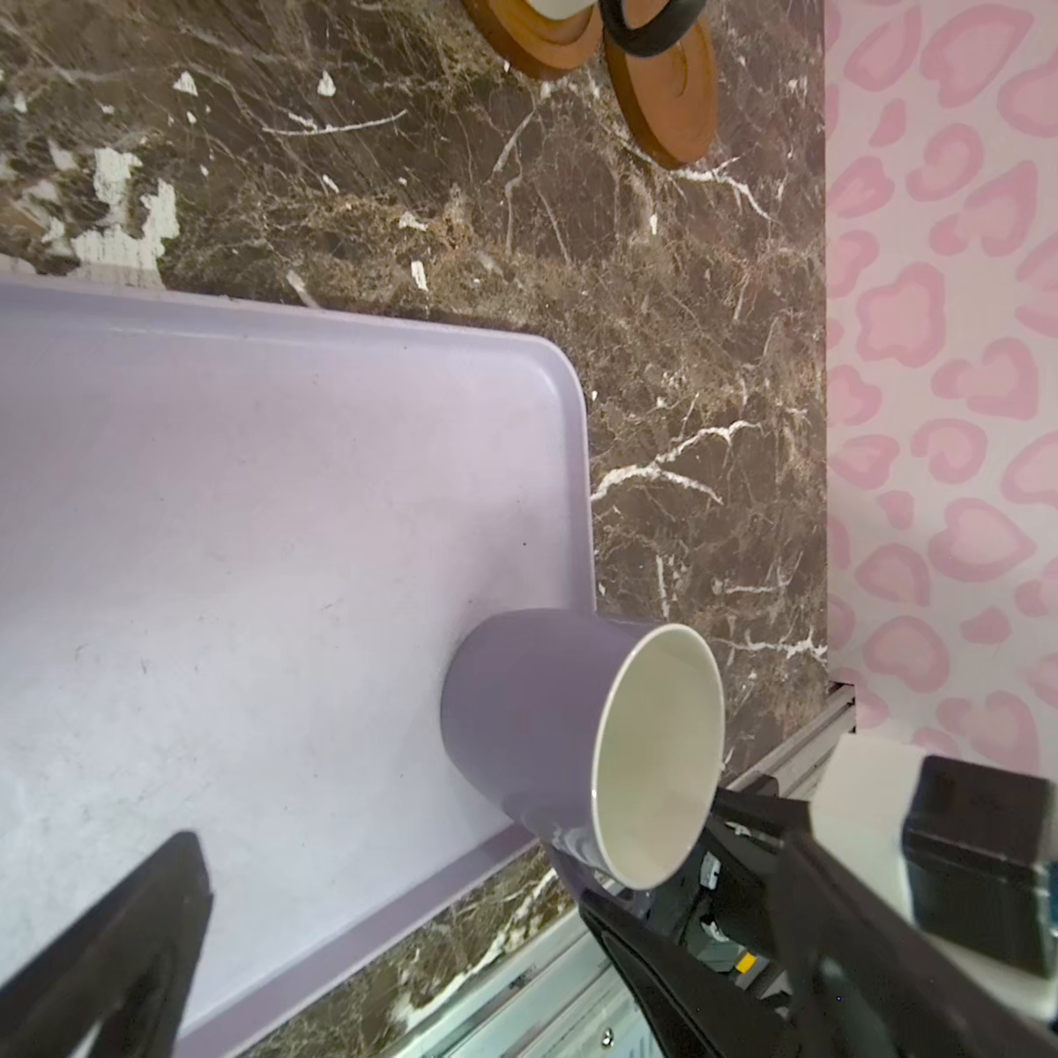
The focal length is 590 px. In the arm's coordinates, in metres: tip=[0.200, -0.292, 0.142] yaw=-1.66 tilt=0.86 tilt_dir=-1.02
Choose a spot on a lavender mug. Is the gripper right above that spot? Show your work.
Lavender mug: at (520, 724)
Where the gripper would land: (198, 701)
Error right in the image ~ 0.095 m
Error up in the image ~ -0.016 m
Image right, in the arm's axes = (cos(yaw), sin(yaw)) = (cos(-1.66), sin(-1.66)) = (-0.089, -0.996)
Image up, in the arm's axes = (-sin(yaw), cos(yaw)) = (0.996, -0.089)
Move = error right * image right + error up * image up = 0.095 * (-0.089, -0.996) + (-0.016) * (0.996, -0.089) = (-0.024, -0.093) m
New position = tip + move = (0.200, -0.292) + (-0.024, -0.093) = (0.176, -0.385) m
Distance to move = sqrt((-0.024)**2 + (-0.093)**2) = 0.096 m
Lined up (within 0.02 m)? 0.096 >= 0.02, so no
